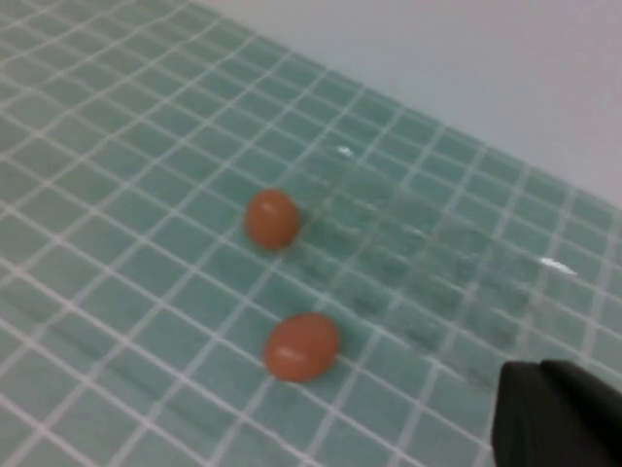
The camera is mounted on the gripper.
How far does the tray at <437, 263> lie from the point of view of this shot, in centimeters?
49.1 centimeters.

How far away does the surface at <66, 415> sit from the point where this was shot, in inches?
14.8 inches.

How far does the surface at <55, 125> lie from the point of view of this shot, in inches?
20.9 inches.

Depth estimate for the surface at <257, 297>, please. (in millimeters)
445 millimeters.

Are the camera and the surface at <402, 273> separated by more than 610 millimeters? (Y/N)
N.

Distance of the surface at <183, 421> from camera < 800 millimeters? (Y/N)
Y.

